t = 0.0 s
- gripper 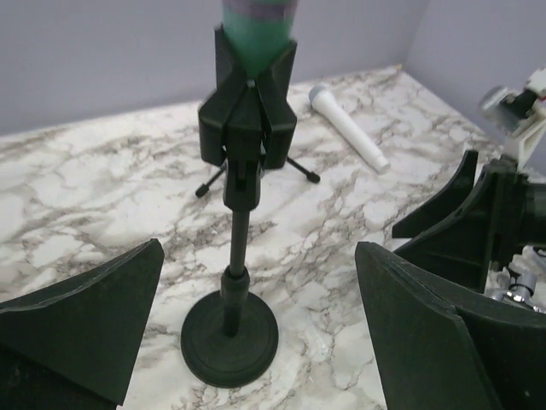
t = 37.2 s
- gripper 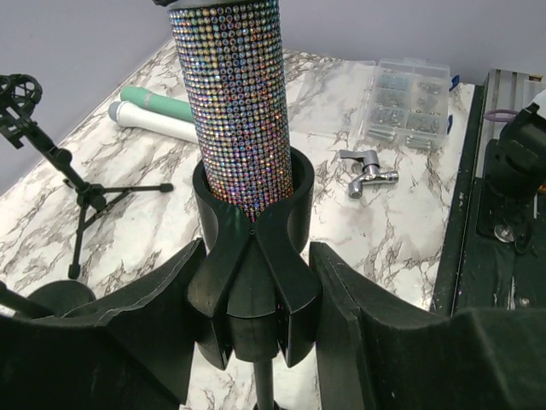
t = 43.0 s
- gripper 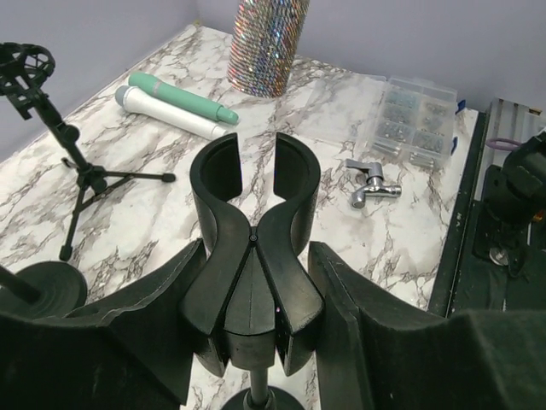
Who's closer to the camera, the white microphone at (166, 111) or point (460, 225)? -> Point (460, 225).
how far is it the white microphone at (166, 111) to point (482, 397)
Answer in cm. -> 64.5cm.
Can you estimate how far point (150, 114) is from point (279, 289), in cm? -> 60.4cm.
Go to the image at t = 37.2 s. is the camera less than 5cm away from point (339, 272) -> No.
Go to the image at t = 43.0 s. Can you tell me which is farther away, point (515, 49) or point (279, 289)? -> Point (515, 49).
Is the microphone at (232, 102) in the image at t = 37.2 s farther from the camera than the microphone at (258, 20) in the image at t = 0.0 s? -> No.
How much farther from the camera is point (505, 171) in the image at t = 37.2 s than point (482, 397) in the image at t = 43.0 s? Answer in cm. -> 44.2cm.
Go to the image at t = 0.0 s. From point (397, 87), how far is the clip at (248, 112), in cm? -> 78.1cm.
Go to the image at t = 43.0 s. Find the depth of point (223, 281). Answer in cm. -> 10.5cm.
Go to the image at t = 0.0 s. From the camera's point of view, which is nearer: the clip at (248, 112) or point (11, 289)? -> The clip at (248, 112).
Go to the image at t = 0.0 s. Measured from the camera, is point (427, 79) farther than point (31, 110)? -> Yes.
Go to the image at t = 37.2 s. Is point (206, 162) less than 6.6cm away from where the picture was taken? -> No.
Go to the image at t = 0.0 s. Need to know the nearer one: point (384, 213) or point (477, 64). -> Point (384, 213).
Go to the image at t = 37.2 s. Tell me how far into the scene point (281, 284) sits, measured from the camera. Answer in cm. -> 10.4cm.
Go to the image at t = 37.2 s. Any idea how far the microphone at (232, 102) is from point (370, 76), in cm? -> 66.4cm.
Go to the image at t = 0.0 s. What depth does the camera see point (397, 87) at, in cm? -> 80.9cm.
